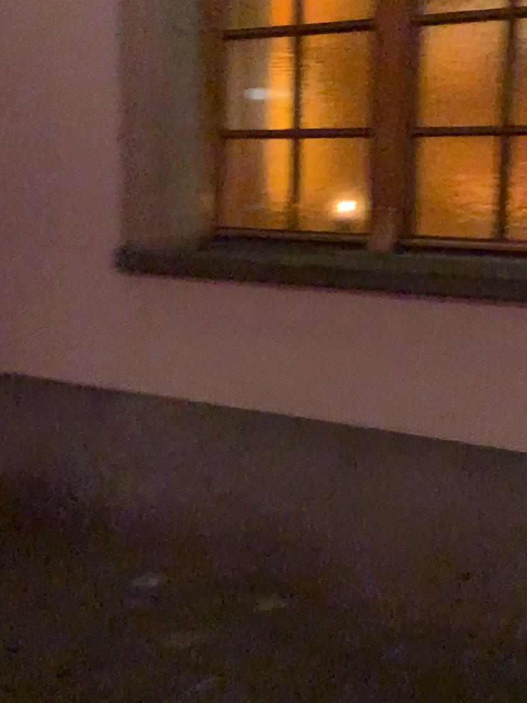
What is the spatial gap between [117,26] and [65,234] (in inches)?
29.9

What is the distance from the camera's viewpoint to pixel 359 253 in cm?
295

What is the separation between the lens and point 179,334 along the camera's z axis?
10.7 ft

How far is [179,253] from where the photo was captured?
3.22m

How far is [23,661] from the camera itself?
2.75 meters

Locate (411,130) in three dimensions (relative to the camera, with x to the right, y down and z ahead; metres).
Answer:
(0.42, -0.63, 2.85)

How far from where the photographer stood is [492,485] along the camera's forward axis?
2691 millimetres

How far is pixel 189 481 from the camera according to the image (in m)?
3.24

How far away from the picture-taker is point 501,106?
2.72 metres

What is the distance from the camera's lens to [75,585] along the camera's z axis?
3.24 m

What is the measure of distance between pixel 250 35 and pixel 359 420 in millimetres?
1305

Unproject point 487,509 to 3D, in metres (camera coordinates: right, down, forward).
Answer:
(0.61, 0.43, 2.72)

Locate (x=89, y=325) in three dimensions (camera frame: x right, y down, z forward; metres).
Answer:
(-0.59, -0.09, 3.44)

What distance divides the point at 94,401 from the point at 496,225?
1.49 metres

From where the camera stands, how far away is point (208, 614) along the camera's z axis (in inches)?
117
